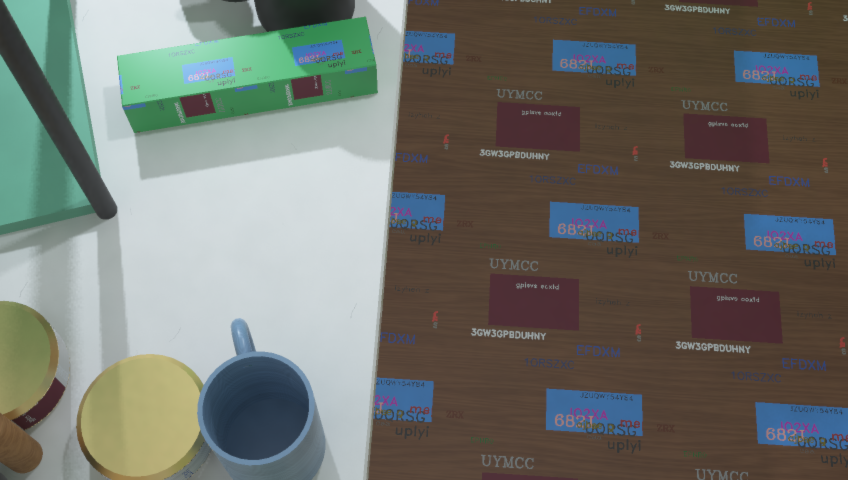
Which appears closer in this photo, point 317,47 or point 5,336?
point 5,336

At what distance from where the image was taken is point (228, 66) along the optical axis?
0.799 m

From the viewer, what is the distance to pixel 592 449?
149.9 cm

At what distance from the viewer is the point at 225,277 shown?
30.50 inches

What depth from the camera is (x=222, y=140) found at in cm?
81.9

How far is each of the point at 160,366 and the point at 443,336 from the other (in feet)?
2.871

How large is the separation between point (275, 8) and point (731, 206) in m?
1.019

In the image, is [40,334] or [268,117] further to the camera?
[268,117]

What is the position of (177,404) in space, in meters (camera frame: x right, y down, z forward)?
(-0.157, 0.105, 0.701)

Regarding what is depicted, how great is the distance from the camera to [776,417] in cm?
152.1

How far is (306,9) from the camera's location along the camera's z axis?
812mm

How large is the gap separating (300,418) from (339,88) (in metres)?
0.249

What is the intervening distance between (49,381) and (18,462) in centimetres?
5.3

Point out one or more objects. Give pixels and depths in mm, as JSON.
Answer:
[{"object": "box", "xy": [247, 74], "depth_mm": 797}]

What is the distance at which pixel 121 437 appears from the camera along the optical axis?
27.24 inches

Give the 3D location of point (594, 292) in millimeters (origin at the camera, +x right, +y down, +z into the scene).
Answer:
(247, 76, 1592)

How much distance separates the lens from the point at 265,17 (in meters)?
0.840

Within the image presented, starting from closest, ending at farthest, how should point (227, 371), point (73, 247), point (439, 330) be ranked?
point (227, 371), point (73, 247), point (439, 330)
